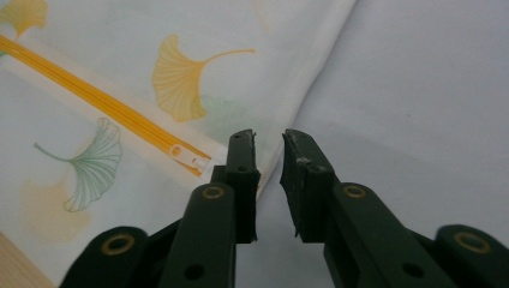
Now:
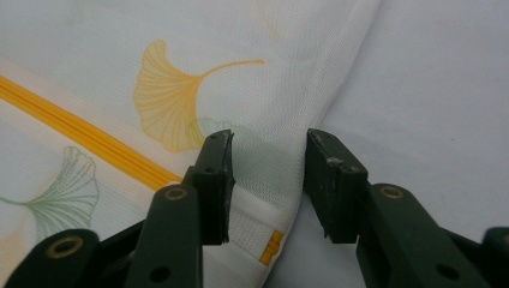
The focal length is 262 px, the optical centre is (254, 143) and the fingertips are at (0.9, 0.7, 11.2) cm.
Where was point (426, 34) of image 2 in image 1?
[395, 27]
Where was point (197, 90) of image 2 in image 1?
[200, 73]
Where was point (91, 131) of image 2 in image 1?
[118, 106]
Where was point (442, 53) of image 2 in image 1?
[407, 43]
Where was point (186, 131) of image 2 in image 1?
[190, 105]
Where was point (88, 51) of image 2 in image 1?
[118, 44]
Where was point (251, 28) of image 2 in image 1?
[246, 23]
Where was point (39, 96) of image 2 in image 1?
[80, 79]
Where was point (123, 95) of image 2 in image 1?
[143, 78]
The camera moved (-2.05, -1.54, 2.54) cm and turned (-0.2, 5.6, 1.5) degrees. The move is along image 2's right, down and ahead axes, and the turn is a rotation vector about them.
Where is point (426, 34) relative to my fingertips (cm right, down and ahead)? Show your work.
Match in image 1: (395, 27)
Lens distortion: small
Without the rotation = (395, 27) rotated by (0.2, -5.6, -1.5) degrees = (361, 28)
Shift in x = 361 - 426 = -65 px
Pixels from centre = 361 - 254 = 107 px
Depth = (focal length * move right - pixels from centre * move ahead) / shift = (262 * (-2.05) - 107 * 2.54) / (-65) = (-537.1 - 271.78) / (-65) = -808.88 / (-65) = 12.4 cm
Right of the camera: about 8.3 cm
Down from the camera: about -5.3 cm
From the fingertips = (right, down, depth) - fingertips = (8.3, -5.3, 12.4) - (0.9, 0.7, 11.2) = (7.4, -6.0, 1.2) cm
Would closing now pinch that exact spot? no
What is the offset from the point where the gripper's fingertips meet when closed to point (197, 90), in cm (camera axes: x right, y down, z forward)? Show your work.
Match in image 1: (200, 73)
Lens distortion: small
Without the rotation = (200, 73) rotated by (0.2, -5.6, -1.5) degrees = (171, 72)
Shift in x = 171 - 197 = -26 px
Pixels from centre = 171 - 254 = -83 px
Depth = (focal length * move right - pixels from centre * move ahead) / shift = (262 * (-2.05) - (-83) * 2.54) / (-26) = (-537.1 - (-210.82)) / (-26) = -326.28 / (-26) = 12.5 cm
Right of the camera = (x - centre x) * depth / focal length = (197 - 254) * 12.5 / 262 = -2.7 cm
Down from the camera = (y - centre y) * depth / focal length = (90 - 143) * 12.5 / 262 = -2.5 cm
From the fingertips = (right, down, depth) - fingertips = (-2.7, -2.5, 12.5) - (0.9, 0.7, 11.2) = (-3.6, -3.2, 1.3) cm
Would closing now pinch that exact spot? no
